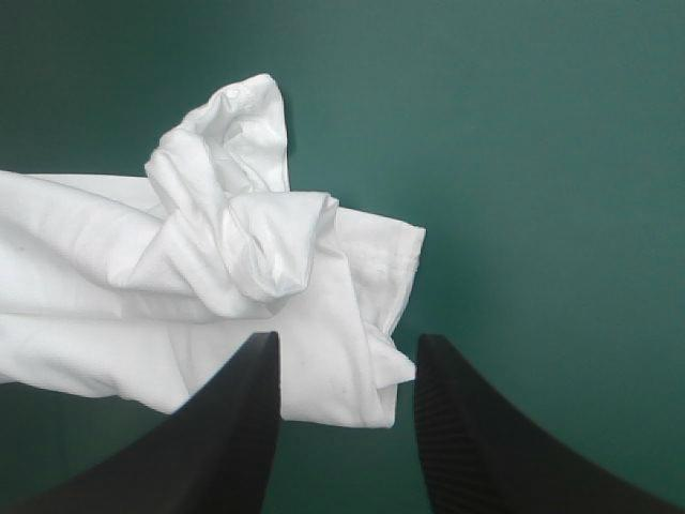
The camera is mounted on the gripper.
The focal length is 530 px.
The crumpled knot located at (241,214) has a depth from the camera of 241 mm.
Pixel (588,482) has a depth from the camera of 66 mm.
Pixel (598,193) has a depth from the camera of 264 mm.
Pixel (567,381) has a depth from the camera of 266 mm.
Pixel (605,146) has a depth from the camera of 264 mm.
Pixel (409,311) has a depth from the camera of 277 mm.
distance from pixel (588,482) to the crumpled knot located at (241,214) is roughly 195 mm
